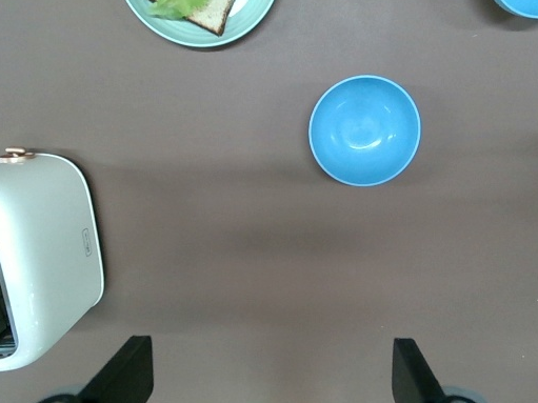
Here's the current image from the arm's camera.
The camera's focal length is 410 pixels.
In a selfie-style mirrored version of this photo, is the toaster on the left side? no
Is the toaster closer to the image's right edge than to its left edge? no
